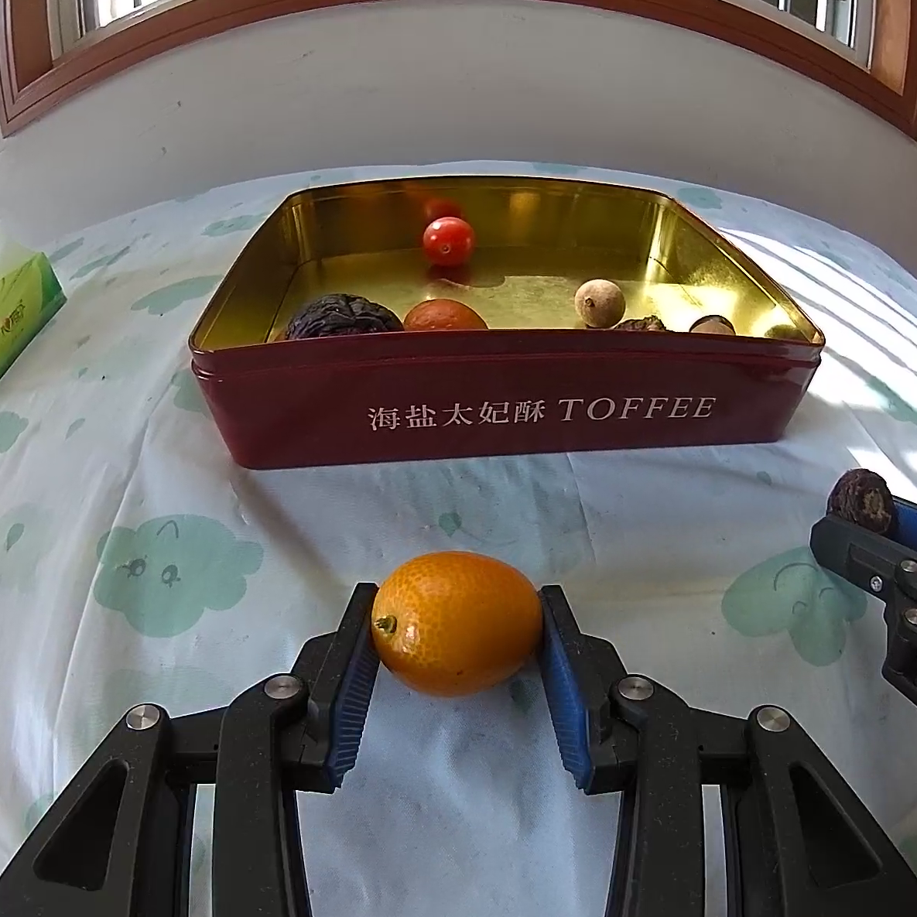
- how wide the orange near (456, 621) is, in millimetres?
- 37 millimetres
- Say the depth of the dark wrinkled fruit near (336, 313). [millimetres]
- 128 millimetres
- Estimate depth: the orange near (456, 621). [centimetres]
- 9.2 centimetres
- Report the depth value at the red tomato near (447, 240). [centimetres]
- 24.2 centimetres
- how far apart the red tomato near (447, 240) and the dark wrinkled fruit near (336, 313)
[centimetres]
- 14.4 centimetres
